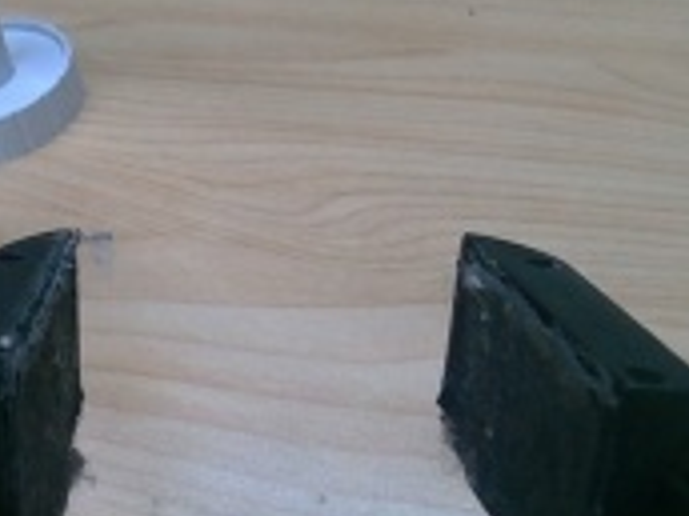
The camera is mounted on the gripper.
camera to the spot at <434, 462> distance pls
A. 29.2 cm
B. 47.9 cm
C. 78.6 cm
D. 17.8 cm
D
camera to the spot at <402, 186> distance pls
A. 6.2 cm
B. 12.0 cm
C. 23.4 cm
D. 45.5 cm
C
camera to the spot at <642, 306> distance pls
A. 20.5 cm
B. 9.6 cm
A
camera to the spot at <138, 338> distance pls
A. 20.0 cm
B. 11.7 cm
A
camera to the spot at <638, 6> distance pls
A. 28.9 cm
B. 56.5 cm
A
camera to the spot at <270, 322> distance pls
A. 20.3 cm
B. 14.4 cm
A
